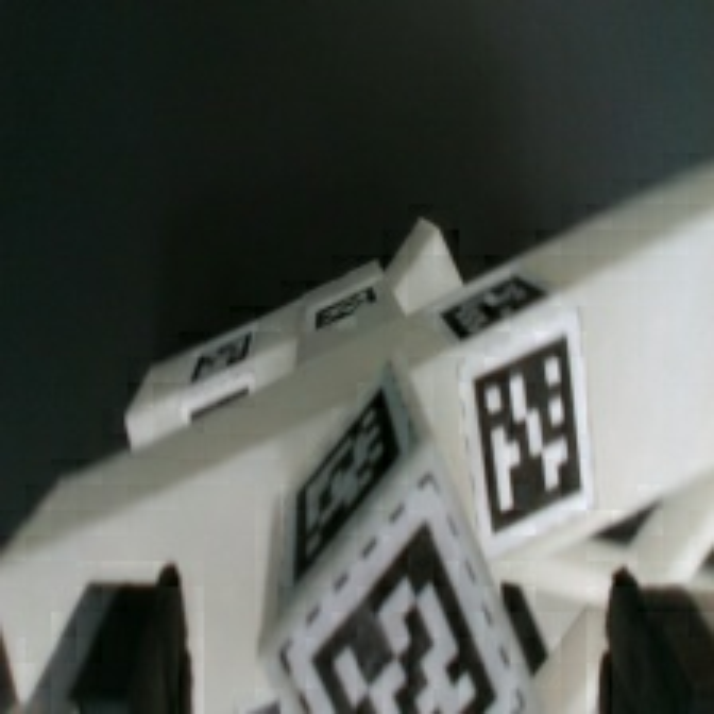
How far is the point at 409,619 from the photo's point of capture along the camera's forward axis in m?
0.073

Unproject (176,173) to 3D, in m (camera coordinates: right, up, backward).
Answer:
(-0.070, 0.038, -0.190)

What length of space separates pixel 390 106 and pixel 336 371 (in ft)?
0.315

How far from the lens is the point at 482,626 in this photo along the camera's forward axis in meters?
0.074

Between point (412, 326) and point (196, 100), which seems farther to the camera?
point (196, 100)

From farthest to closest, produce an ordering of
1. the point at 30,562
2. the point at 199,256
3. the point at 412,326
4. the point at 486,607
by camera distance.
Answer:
the point at 199,256, the point at 412,326, the point at 30,562, the point at 486,607

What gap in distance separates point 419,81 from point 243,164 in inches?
2.72

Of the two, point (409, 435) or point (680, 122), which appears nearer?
point (409, 435)

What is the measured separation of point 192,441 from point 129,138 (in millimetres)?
104

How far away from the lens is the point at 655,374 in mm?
106

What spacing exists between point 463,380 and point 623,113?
0.455 feet

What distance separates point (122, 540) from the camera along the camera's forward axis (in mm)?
101

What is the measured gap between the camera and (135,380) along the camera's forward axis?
0.198 m

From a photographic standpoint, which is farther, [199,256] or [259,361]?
[199,256]

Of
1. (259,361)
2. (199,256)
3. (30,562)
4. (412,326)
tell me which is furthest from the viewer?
(199,256)

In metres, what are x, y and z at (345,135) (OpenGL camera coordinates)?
(-0.006, 0.047, -0.193)

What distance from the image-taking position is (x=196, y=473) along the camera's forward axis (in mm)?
101

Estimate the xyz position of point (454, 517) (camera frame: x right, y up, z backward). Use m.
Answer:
(0.013, -0.013, -0.072)

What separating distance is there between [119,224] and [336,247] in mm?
82

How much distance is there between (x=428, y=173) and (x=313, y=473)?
0.119m

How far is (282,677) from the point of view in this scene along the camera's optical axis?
7.2 centimetres

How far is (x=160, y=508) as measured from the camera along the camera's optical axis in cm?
10.0

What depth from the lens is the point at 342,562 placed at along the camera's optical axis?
0.071 m
